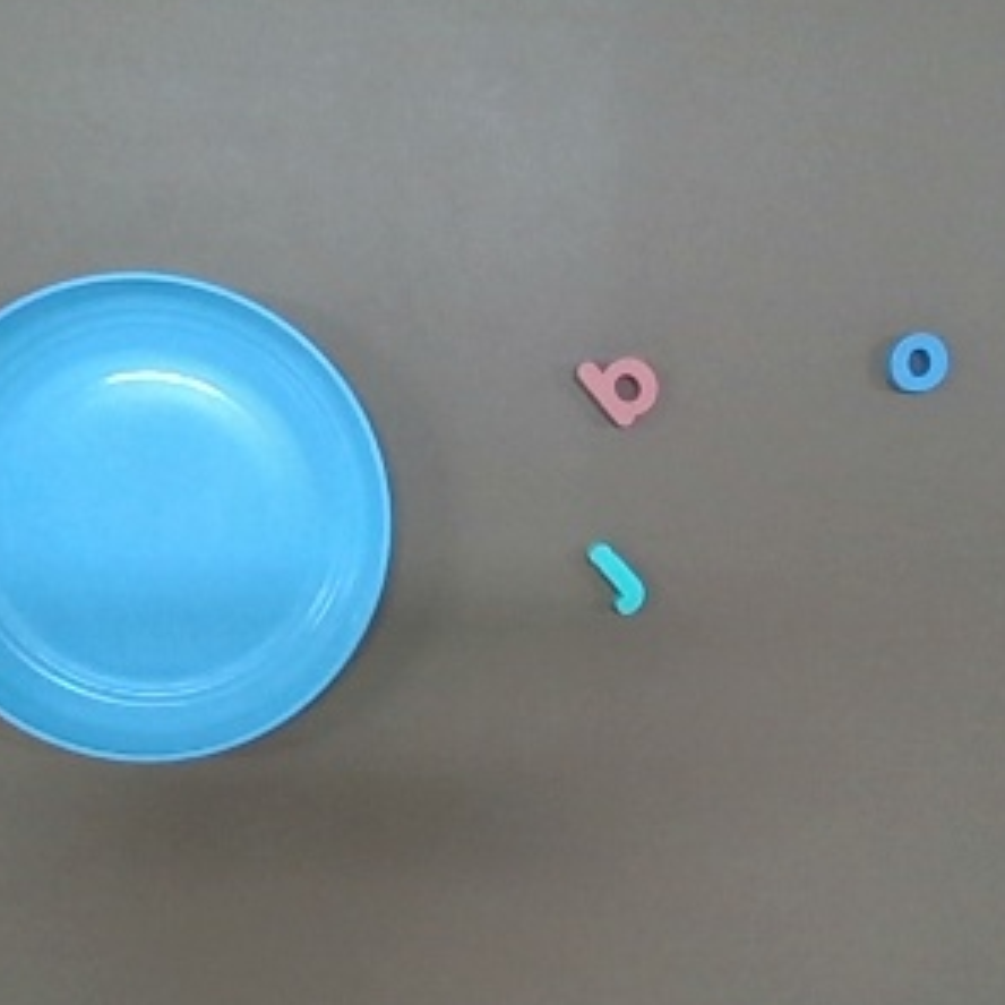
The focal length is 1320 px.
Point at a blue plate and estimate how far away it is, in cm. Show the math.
Pixel: (137, 477)
Endpoints: (140, 276), (140, 758)
Size in the image = 758 - 276 = 482 px
Real size ≈ 19.6 cm
Distance from the camera = focal length * real size / size in the image = 1320 * 19.6 / 482 = 53.7 cm
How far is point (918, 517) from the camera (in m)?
0.57
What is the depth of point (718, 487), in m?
0.56
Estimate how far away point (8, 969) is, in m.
0.58
